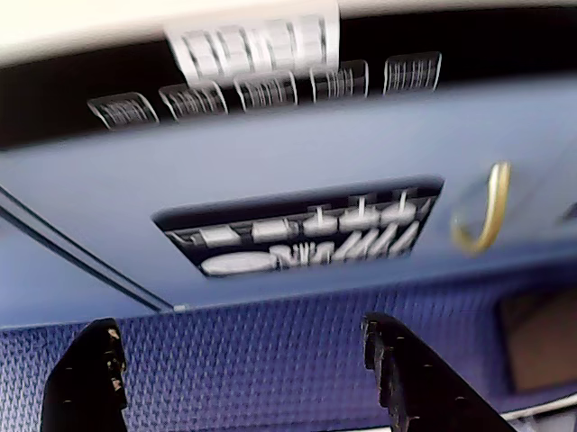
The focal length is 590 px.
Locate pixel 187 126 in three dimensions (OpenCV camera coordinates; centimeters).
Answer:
(-5.8, -4.1, 27.8)

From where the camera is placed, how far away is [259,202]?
0.364 meters

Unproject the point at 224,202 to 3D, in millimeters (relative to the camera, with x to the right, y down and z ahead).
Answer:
(-51, -7, 359)

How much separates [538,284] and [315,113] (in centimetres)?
34.0

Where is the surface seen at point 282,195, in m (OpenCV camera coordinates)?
(-0.016, -0.010, 0.359)

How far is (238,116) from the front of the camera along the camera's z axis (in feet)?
0.906

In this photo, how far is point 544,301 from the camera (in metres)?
0.521

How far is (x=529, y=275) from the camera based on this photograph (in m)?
0.532

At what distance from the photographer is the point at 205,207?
36.3 cm

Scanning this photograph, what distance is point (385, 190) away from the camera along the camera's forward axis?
0.371 m

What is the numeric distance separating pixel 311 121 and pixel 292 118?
0.010 m

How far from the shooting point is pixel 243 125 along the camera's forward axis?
0.284 meters

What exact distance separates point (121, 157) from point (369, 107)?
127 millimetres

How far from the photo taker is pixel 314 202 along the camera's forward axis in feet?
1.226

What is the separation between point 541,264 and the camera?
0.534 metres
